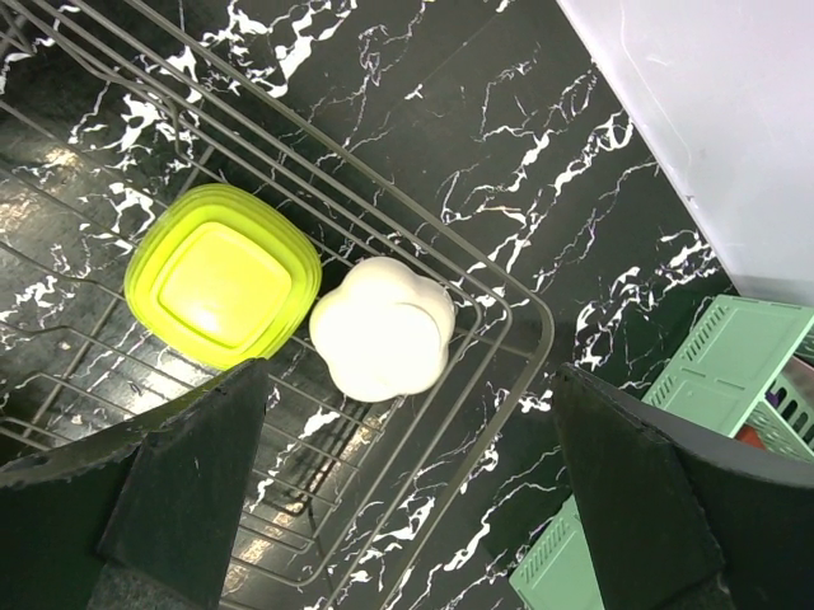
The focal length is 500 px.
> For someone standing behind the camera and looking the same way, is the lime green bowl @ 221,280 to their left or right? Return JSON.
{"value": "left"}
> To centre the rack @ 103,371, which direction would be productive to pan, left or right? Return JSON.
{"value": "left"}
